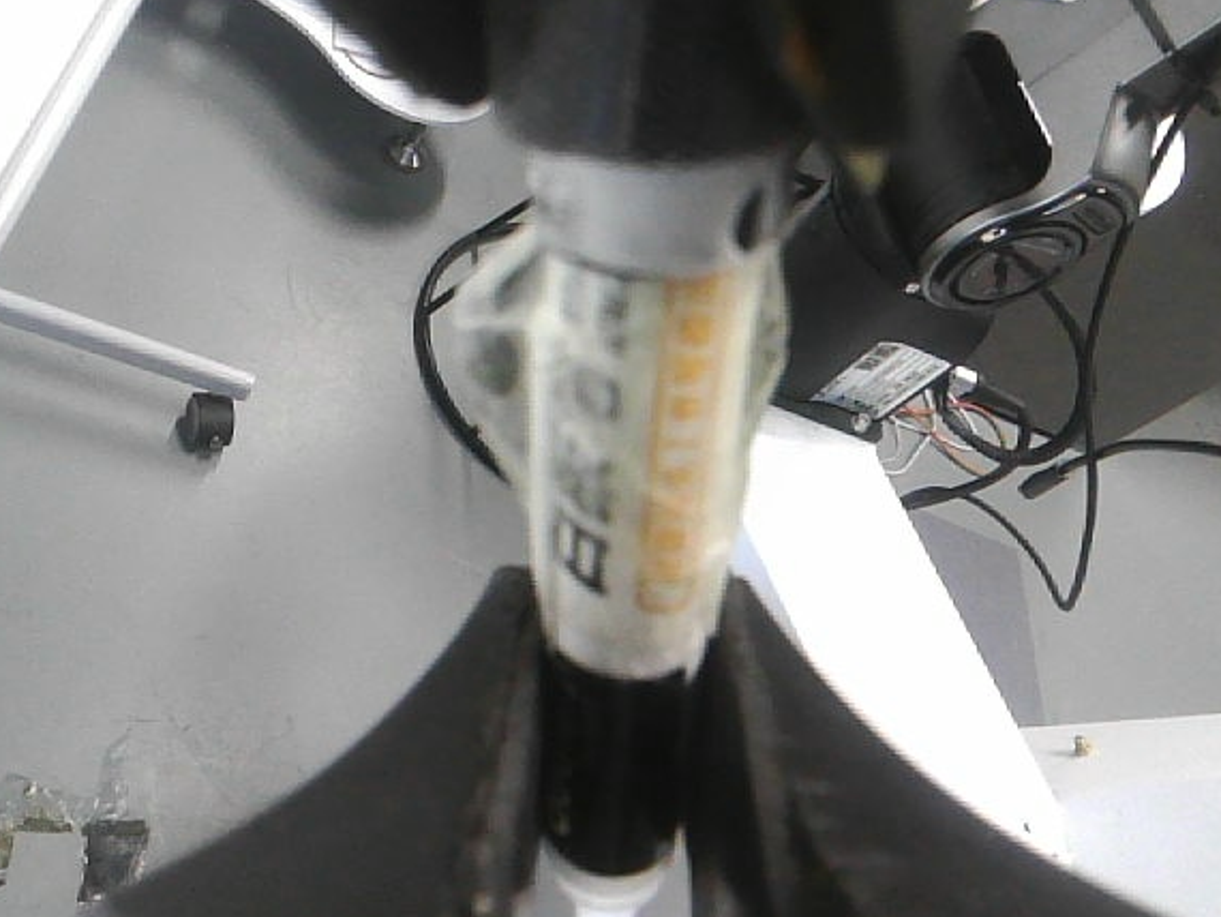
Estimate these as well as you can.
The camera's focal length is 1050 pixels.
**Question:** I'd like to know the width of the caster wheel at (206, 423).
**Answer:** approx. 5.5 cm

**Question:** Range to the caster wheel at (206, 423)?
**Answer:** approx. 109.4 cm

